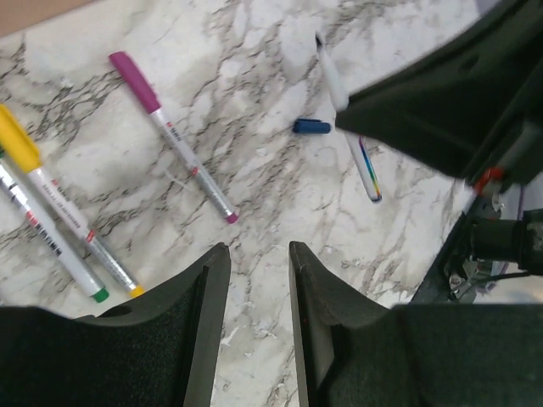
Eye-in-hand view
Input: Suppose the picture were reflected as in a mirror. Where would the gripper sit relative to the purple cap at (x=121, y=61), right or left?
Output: left
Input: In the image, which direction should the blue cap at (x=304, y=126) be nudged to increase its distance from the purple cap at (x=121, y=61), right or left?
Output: right
